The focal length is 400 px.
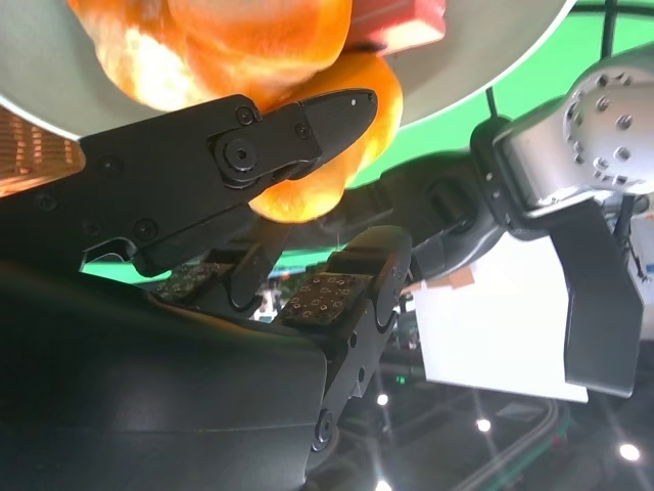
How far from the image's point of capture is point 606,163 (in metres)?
0.169

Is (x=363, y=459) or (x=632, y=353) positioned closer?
(x=632, y=353)

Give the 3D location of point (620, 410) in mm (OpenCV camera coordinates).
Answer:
(2697, 1554, 3669)

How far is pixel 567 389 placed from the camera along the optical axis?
214.2 centimetres

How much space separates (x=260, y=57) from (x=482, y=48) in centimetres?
10.7

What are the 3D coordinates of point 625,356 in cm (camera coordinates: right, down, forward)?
(14.0, 5.4, 18.7)

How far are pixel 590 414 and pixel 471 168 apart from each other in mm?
4698

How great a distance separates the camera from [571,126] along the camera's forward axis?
17.7cm

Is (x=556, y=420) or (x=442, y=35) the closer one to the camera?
(x=442, y=35)

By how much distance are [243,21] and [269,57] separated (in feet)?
0.041

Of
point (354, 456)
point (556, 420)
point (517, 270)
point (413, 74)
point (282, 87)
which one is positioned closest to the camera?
point (282, 87)

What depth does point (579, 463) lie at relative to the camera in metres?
3.304

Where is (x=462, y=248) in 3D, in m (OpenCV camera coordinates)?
(0.083, 0.002, 0.252)

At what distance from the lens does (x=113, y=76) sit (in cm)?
16.8

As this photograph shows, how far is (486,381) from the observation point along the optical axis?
253.0 centimetres

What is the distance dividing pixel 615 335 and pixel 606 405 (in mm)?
4625

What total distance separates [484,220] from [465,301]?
2.468m

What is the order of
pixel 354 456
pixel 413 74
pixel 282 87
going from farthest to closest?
pixel 354 456, pixel 413 74, pixel 282 87

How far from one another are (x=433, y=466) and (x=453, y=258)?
4.460 m

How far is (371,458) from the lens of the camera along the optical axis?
14.801ft

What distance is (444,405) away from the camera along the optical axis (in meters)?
5.123

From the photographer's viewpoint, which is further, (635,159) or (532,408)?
(532,408)

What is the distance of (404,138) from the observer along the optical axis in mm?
547
